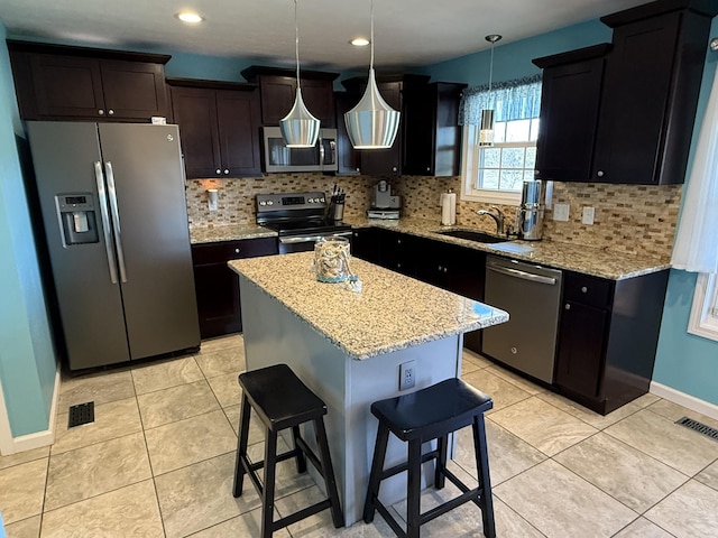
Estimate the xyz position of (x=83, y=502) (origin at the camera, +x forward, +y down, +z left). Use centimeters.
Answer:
(199, 107, 126)

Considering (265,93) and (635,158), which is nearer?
(635,158)

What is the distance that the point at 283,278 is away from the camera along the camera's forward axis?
7.47ft

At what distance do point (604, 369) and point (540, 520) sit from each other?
41.8 inches

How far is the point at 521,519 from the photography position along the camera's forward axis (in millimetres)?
1878

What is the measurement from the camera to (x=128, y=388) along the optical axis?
3029 millimetres

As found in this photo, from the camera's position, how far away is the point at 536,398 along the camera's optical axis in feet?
9.39

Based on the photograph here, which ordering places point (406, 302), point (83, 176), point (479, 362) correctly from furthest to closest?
point (479, 362) → point (83, 176) → point (406, 302)

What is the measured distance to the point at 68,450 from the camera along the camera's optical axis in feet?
7.76

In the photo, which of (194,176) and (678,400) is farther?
(194,176)

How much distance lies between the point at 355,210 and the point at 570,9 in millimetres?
2755

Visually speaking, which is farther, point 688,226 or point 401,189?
point 401,189

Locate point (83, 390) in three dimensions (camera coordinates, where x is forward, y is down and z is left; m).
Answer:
(3.00, 0.84, 1.90)

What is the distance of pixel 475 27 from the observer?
3047 mm

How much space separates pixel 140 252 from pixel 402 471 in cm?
240

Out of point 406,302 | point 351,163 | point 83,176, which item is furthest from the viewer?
point 351,163

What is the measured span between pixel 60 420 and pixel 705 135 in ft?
13.4

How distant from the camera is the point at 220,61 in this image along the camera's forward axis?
389 centimetres

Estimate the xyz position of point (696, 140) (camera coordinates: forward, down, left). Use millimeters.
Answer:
(2479, -733, -1923)

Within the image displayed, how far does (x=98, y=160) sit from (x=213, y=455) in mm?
2048

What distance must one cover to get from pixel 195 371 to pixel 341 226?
1823mm

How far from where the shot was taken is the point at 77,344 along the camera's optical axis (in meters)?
3.09

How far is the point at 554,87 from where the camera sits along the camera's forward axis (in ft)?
9.38
